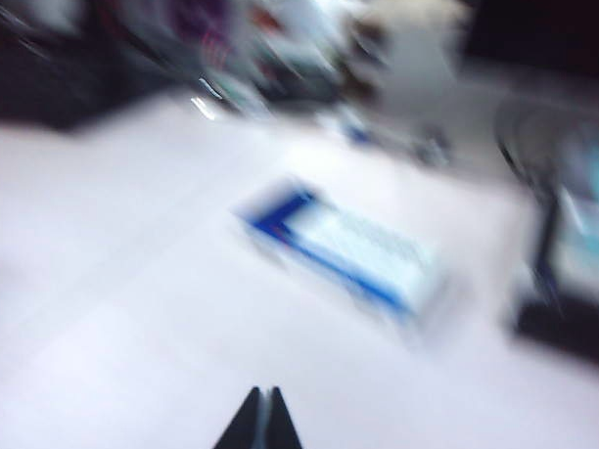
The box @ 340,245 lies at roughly 410 millimetres from the camera.
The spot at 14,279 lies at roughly 393 millimetres from the camera.
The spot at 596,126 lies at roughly 450 millimetres from the camera.
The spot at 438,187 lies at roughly 529 millimetres from the camera.
